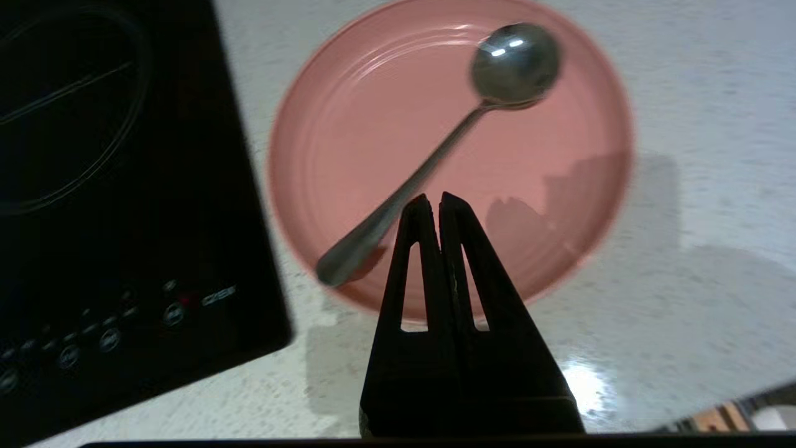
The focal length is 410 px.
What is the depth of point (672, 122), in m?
0.222
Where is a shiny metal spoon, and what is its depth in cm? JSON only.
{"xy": [435, 155], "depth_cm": 23.9}
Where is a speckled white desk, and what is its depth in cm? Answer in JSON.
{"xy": [684, 111], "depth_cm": 22.3}
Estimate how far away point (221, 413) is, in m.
0.228
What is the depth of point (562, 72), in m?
0.227
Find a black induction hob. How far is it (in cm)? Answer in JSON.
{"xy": [112, 186], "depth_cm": 27.6}
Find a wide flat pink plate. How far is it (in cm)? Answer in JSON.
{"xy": [372, 124], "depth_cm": 25.1}
